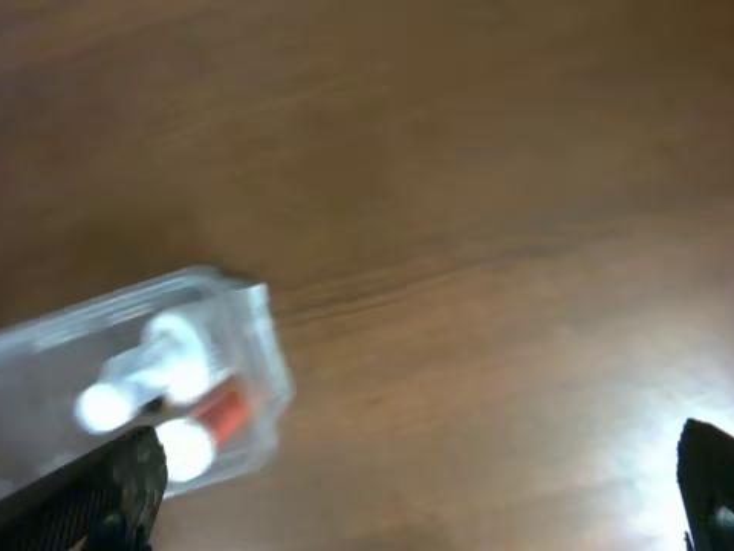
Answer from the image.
**Question:** Would the gripper still be short of the bin at (257,401) after advancing 10cm in the direction it points? Reply YES or NO.
**Answer:** YES.

**Question:** Where's the bin at (257,401) relative to the claw, left or right?
**Answer:** left

